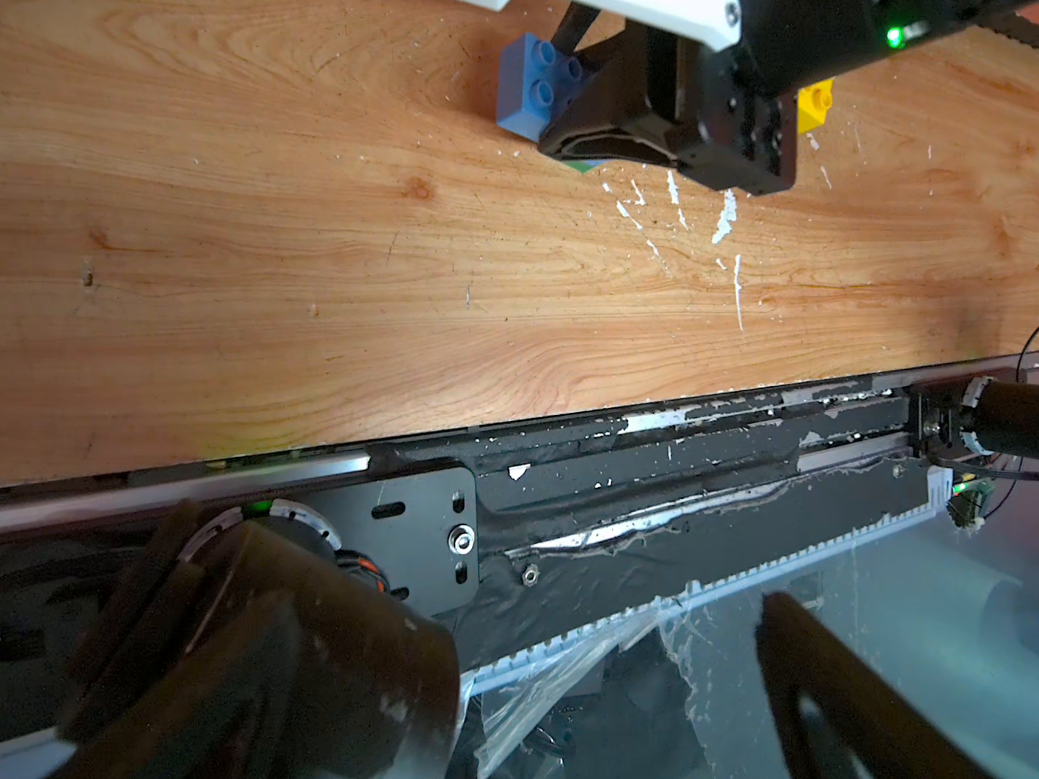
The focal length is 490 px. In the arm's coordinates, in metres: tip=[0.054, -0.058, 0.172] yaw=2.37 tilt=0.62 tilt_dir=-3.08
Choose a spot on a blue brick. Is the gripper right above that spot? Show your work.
Blue brick: at (541, 77)
Spot straight below the gripper: (385, 444)
Error right in the picture: about 0.066 m
Error up in the picture: about 0.162 m
Picture right, in the arm's axes = (cos(yaw), sin(yaw)) = (cos(2.37), sin(2.37)) = (-0.717, 0.697)
Picture up, in the arm's axes = (-sin(yaw), cos(yaw)) = (-0.697, -0.717)
Move = error right * picture right + error up * picture up = 0.066 * (-0.717, 0.697) + 0.162 * (-0.697, -0.717) = (-0.160, -0.070) m
Goal = tip + move = (0.054, -0.058) + (-0.160, -0.070) = (-0.106, -0.128) m
Distance to move = sqrt((-0.160)^2 + (-0.070)^2) = 0.175 m
Lined up (within 0.02 m)? 0.175 >= 0.02, so no
